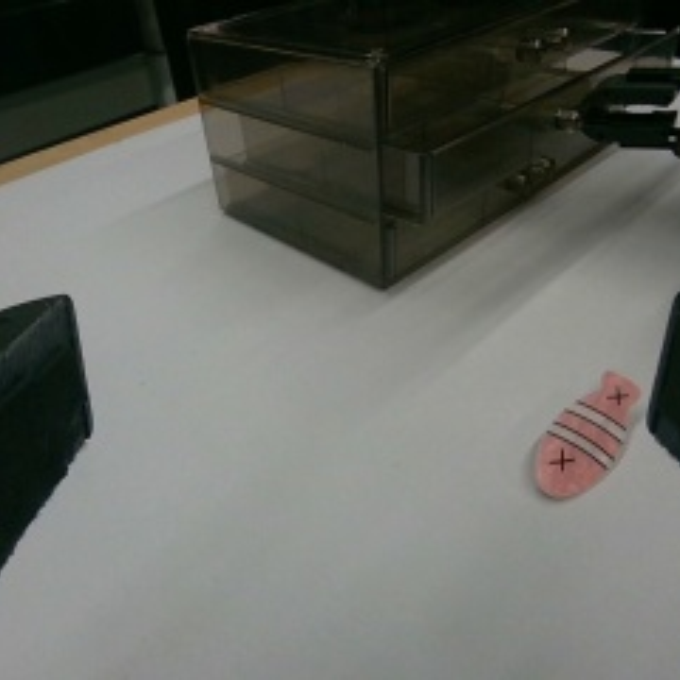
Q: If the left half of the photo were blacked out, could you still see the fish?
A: yes
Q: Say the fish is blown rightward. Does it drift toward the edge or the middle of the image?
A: the edge
